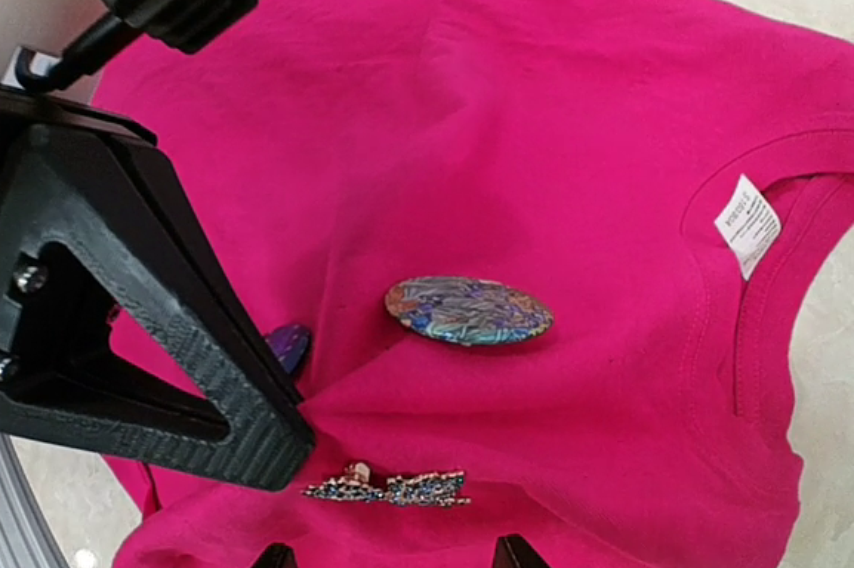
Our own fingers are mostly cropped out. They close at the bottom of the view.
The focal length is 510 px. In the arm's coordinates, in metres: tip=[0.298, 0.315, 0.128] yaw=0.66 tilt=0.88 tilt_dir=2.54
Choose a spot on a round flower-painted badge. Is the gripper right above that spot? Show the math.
Round flower-painted badge: at (469, 311)
Spot straight below the gripper: (482, 527)
Error right in the picture ~ 0.018 m (as if seen from straight overhead; perspective puts the point's pixel left of the landing spot)
Error up in the picture ~ 0.056 m
Picture right, in the arm's axes = (cos(yaw), sin(yaw)) = (cos(0.66), sin(0.66)) = (0.790, 0.613)
Picture up, in the arm's axes = (-sin(yaw), cos(yaw)) = (-0.613, 0.790)
Move = error right * picture right + error up * picture up = 0.018 * (0.790, 0.613) + 0.056 * (-0.613, 0.790) = (-0.020, 0.055) m
Goal = tip + move = (0.298, 0.315) + (-0.020, 0.055) = (0.278, 0.370) m
Distance to move = sqrt((-0.020)**2 + 0.055**2) = 0.059 m
Lined up (within 0.02 m)? 0.059 >= 0.02, so no
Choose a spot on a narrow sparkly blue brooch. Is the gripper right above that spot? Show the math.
Narrow sparkly blue brooch: at (388, 490)
Spot straight below the gripper: (482, 527)
Error right in the picture ~ -0.003 m
Error up in the picture ~ 0.015 m
Picture right, in the arm's axes = (cos(yaw), sin(yaw)) = (cos(0.66), sin(0.66)) = (0.790, 0.613)
Picture up, in the arm's axes = (-sin(yaw), cos(yaw)) = (-0.613, 0.790)
Move = error right * picture right + error up * picture up = -0.003 * (0.790, 0.613) + 0.015 * (-0.613, 0.790) = (-0.012, 0.010) m
Goal = tip + move = (0.298, 0.315) + (-0.012, 0.010) = (0.286, 0.325) m
Distance to move = sqrt((-0.012)**2 + 0.010**2) = 0.016 m
Lined up (within 0.02 m)? 0.016 < 0.02, so yes
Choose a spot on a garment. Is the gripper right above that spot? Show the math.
Garment: at (573, 123)
Spot straight below the gripper: (482, 527)
Error right in the picture ~ 0.065 m
Error up in the picture ~ 0.176 m
Picture right, in the arm's axes = (cos(yaw), sin(yaw)) = (cos(0.66), sin(0.66)) = (0.790, 0.613)
Picture up, in the arm's axes = (-sin(yaw), cos(yaw)) = (-0.613, 0.790)
Move = error right * picture right + error up * picture up = 0.065 * (0.790, 0.613) + 0.176 * (-0.613, 0.790) = (-0.057, 0.179) m
Goal = tip + move = (0.298, 0.315) + (-0.057, 0.179) = (0.241, 0.494) m
Distance to move = sqrt((-0.057)**2 + 0.179**2) = 0.188 m
Lined up (within 0.02 m)? 0.188 >= 0.02, so no
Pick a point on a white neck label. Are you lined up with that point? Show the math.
White neck label: at (748, 222)
Spot straight below the gripper: (482, 527)
Error right in the picture ~ 0.126 m
Error up in the picture ~ 0.104 m
Picture right, in the arm's axes = (cos(yaw), sin(yaw)) = (cos(0.66), sin(0.66)) = (0.790, 0.613)
Picture up, in the arm's axes = (-sin(yaw), cos(yaw)) = (-0.613, 0.790)
Move = error right * picture right + error up * picture up = 0.126 * (0.790, 0.613) + 0.104 * (-0.613, 0.790) = (0.036, 0.159) m
Goal = tip + move = (0.298, 0.315) + (0.036, 0.159) = (0.334, 0.474) m
Distance to move = sqrt(0.036**2 + 0.159**2) = 0.163 m
Lined up (within 0.02 m)? 0.163 >= 0.02, so no
